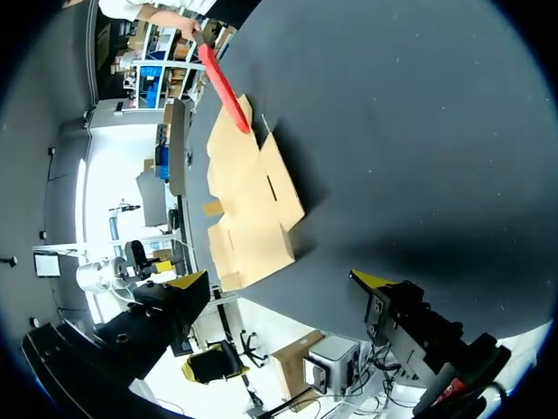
* **distance from camera to point <385, 198> (meters):** 0.14
* **the box at <246, 200> distance to camera (meters):** 0.32
* **more remote of point <116, 187> and point <189, 106>:** point <116, 187>
* **dist point <130, 233> to point <178, 80> (meters):** 2.64
* **point <411, 221>-point <231, 307> closer to camera:** point <411, 221>
* **depth of point <178, 80> (meters):** 2.31
* **camera-to-point <130, 233> distance (meters):** 2.38
